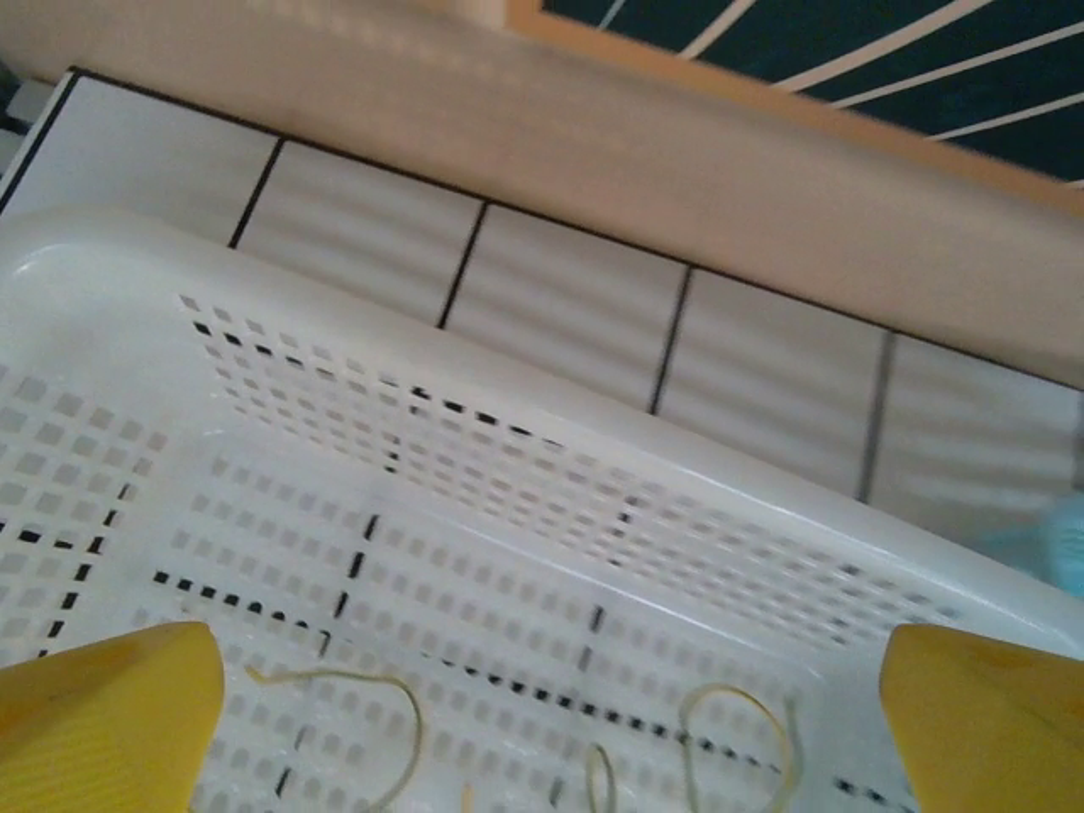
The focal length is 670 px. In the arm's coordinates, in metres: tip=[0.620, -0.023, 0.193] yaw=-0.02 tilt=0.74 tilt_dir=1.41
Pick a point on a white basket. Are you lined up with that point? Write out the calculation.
White basket: pixel (510, 425)
Where the gripper would land if it went straight down: (489, 616)
Gap right in the image ≈ 0.002 m
Gap up in the image ≈ 0.055 m
Image right, in the arm's axes = (cos(yaw), sin(yaw)) = (cos(-0.02), sin(-0.02)) = (1.000, -0.020)
Image up, in the arm's axes = (-sin(yaw), cos(yaw)) = (0.020, 1.000)
Move = gap right * image right + gap up * image up = 0.002 * (1.000, -0.020) + 0.055 * (0.020, 1.000) = (0.003, 0.055) m
Target = tip + move = (0.620, -0.023) + (0.003, 0.055) = (0.623, 0.032) m
Length of the move = sqrt(0.003^2 + 0.055^2) = 0.055 m
Lined up (within 0.02 m)? 0.055 >= 0.02, so no
